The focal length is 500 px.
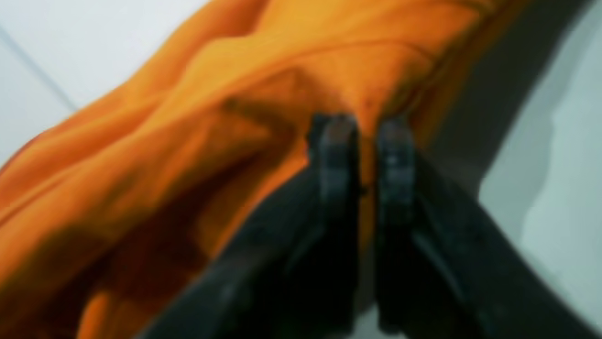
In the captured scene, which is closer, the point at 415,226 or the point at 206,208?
the point at 415,226

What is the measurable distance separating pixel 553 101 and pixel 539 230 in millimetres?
48

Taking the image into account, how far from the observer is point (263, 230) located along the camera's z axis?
0.286ft

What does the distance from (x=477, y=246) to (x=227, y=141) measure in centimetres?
8.9

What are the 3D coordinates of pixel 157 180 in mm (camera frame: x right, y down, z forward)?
(-40, 3, 149)

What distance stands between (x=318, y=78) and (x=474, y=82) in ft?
0.24

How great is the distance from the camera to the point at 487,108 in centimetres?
18.0

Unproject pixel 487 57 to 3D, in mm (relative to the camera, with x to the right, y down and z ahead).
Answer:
(71, -43, 182)

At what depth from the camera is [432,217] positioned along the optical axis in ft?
0.28

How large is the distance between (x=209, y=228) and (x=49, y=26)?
140 millimetres

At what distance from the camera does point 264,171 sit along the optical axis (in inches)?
6.10

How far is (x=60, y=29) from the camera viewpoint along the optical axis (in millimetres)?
238

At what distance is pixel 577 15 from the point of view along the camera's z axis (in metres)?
0.17

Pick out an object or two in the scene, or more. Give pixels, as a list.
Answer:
- t-shirt [290, 38]

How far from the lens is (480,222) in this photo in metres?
0.08

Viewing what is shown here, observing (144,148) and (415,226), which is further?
(144,148)

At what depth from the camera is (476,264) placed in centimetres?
7.2

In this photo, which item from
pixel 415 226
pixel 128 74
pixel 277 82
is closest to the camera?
pixel 415 226
